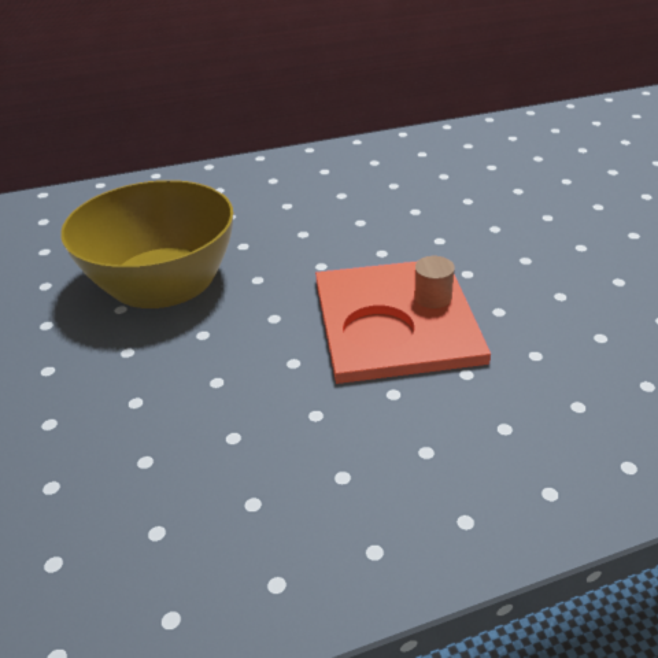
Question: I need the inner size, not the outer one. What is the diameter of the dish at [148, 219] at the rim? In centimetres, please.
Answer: 12.6

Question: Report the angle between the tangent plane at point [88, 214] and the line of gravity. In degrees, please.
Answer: 13

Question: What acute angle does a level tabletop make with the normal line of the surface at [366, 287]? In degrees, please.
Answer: 90

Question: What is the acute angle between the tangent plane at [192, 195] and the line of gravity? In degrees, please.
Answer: 14

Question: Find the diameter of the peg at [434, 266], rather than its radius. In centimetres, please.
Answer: 2.9

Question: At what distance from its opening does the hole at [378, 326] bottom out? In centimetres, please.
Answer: 0.8

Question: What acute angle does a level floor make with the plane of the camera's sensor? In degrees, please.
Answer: 51

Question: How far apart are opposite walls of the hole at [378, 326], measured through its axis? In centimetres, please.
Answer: 5.2

